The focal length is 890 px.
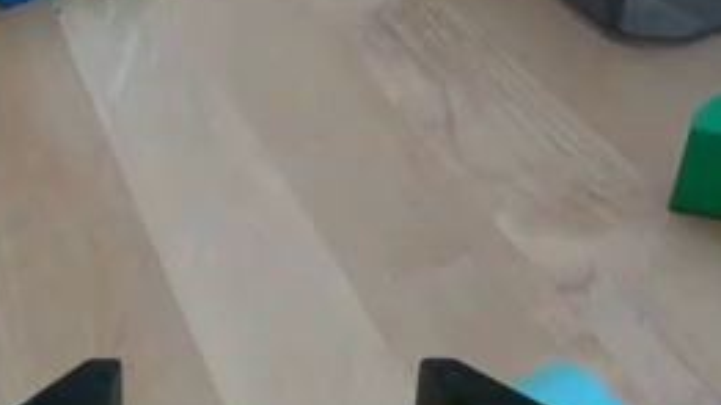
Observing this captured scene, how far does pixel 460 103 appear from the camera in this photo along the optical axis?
31.4 centimetres

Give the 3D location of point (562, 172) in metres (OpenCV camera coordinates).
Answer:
(0.059, -0.009, 0.287)

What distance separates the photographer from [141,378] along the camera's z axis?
23.4 cm

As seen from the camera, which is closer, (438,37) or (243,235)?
(243,235)

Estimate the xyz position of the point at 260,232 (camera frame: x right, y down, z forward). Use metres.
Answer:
(-0.031, 0.009, 0.273)

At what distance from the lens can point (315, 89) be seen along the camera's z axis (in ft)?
1.061

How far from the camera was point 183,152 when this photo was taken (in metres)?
0.301

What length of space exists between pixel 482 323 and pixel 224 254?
0.254 ft

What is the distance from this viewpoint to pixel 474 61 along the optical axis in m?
0.330

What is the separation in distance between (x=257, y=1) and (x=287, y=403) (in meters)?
0.197

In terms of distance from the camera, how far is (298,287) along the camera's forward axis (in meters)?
0.256

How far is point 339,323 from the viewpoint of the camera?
24.6cm

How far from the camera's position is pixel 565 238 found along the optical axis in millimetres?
267

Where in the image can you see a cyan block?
[573, 400]

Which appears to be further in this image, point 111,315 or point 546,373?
point 111,315

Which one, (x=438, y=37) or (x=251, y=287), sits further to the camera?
(x=438, y=37)

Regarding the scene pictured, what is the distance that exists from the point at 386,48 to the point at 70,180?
0.126 metres

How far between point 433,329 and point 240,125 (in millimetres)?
109
